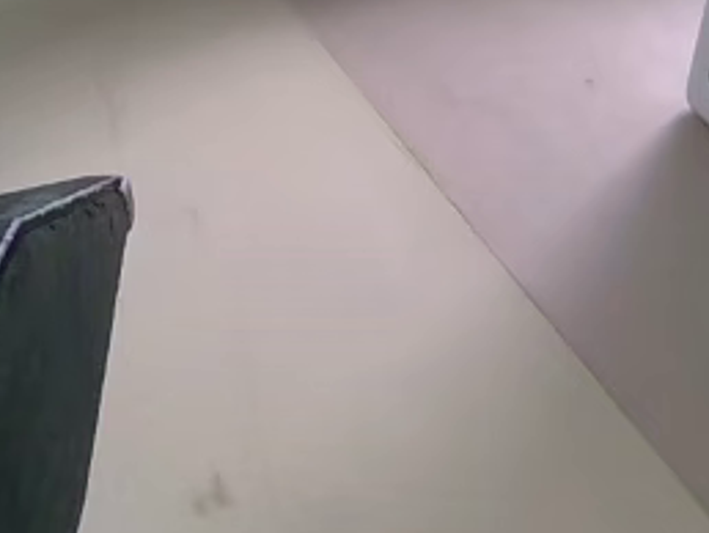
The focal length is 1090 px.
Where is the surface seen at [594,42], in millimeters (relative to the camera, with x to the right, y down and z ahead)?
(89, -83, 393)

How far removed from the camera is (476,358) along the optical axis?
306mm

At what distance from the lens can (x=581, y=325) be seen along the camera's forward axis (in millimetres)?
312

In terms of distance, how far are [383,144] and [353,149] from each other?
11 mm

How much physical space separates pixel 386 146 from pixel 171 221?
0.075 metres

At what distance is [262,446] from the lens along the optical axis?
0.286m

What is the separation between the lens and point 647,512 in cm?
27.4

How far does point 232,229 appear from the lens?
0.334 meters

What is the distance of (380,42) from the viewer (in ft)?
1.283

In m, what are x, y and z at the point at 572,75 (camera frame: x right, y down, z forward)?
(0.078, -0.068, 0.380)

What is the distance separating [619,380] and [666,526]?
0.143 ft

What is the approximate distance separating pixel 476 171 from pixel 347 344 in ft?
0.263

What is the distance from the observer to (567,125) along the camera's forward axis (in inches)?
14.38

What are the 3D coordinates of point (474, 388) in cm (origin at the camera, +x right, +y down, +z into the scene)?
(3.3, 3.3, 29.9)

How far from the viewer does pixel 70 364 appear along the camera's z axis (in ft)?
0.286

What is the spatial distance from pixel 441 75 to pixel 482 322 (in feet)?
0.351

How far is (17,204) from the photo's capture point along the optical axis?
0.282ft

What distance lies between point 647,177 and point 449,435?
0.388 ft
